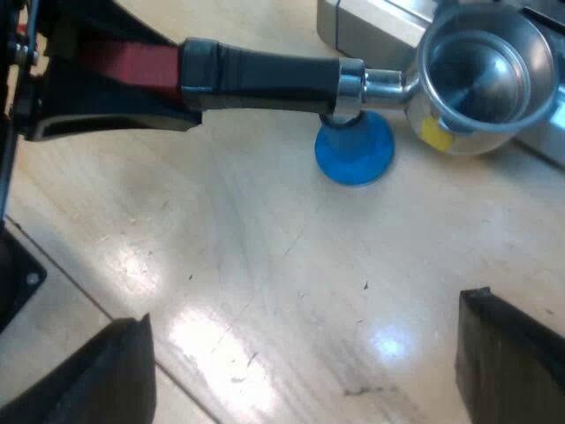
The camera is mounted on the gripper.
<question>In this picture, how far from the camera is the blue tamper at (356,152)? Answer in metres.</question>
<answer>0.317 m</answer>
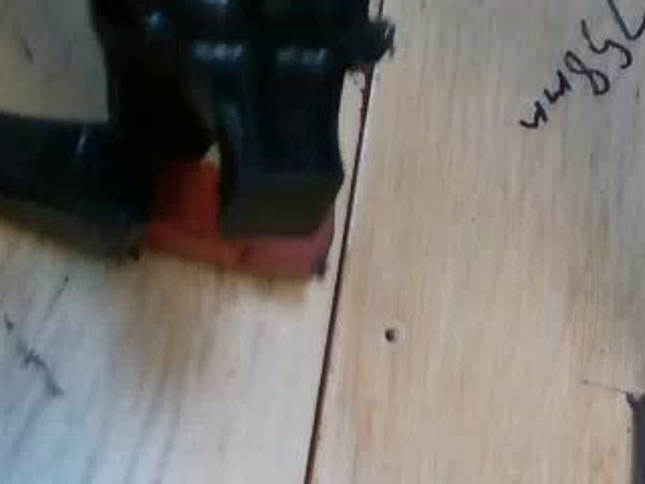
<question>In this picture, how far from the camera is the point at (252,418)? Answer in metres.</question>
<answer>0.305 m</answer>
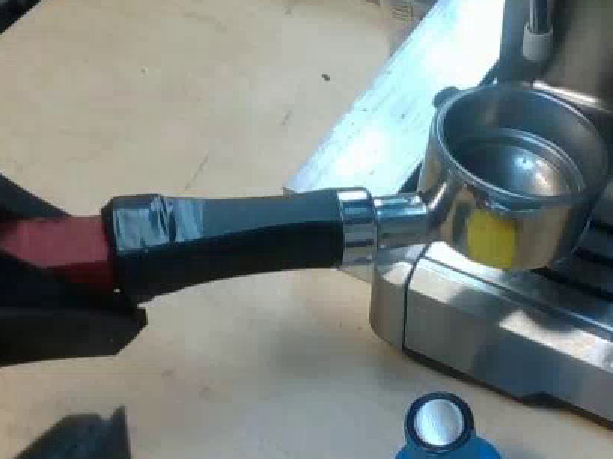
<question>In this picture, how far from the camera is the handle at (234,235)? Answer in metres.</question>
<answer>0.283 m</answer>
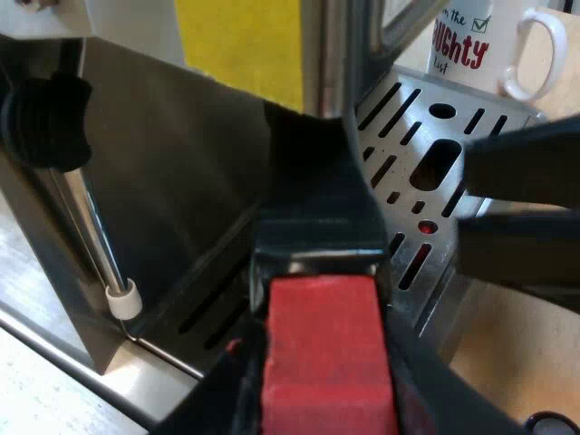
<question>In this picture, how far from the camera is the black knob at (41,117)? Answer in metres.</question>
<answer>0.163 m</answer>
